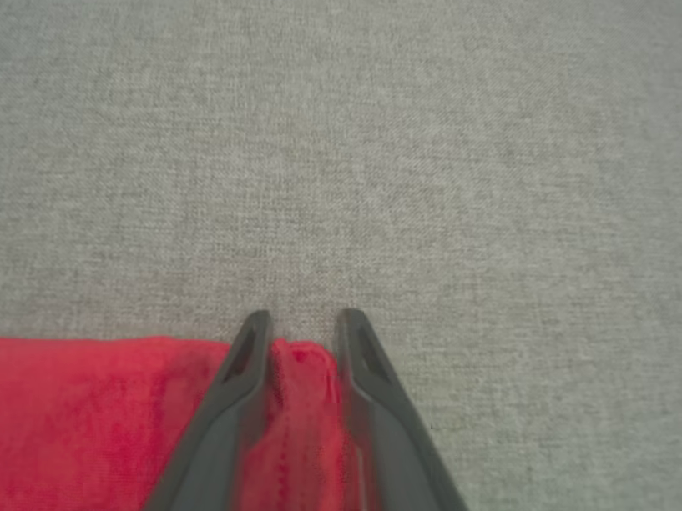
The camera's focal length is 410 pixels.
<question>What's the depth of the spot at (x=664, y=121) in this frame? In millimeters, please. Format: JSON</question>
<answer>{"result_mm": 147}</answer>
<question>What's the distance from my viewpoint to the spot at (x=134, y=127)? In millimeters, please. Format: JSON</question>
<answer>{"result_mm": 106}</answer>
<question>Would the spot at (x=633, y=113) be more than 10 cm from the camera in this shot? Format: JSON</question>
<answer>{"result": true}</answer>
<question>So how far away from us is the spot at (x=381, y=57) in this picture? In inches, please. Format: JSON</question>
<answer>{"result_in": 5.2}</answer>
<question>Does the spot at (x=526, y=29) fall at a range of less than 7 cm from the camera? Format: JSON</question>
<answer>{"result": false}</answer>
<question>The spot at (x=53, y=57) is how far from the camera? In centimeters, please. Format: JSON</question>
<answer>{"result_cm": 11.1}</answer>
